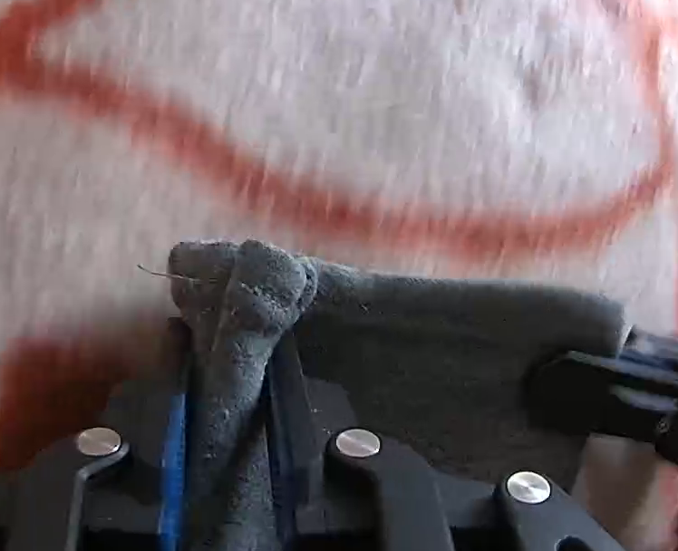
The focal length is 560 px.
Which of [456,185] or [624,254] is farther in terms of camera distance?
[624,254]

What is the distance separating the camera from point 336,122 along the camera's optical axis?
137mm

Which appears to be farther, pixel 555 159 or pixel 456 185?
pixel 555 159

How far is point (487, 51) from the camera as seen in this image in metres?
0.17

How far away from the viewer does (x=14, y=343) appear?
0.11m

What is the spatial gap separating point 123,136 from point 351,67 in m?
0.06

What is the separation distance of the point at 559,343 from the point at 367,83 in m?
0.09

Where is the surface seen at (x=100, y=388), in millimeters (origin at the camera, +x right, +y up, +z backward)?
(-51, -26, -112)

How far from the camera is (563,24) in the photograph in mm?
200

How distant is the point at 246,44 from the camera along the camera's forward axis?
129 millimetres

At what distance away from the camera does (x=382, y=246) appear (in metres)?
0.14

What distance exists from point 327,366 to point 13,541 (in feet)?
0.26

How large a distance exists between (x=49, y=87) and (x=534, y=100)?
15.2cm

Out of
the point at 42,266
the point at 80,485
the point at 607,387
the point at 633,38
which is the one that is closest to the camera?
the point at 80,485

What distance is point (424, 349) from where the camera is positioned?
0.13 metres

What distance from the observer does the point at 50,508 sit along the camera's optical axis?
62 millimetres

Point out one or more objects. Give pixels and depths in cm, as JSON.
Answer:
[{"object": "orange-and-white blanket", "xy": [149, 18], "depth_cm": 12.0}, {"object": "grey pants", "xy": [430, 362], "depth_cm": 13.2}]

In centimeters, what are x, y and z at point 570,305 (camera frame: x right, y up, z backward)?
(5.8, -0.9, -13.2)
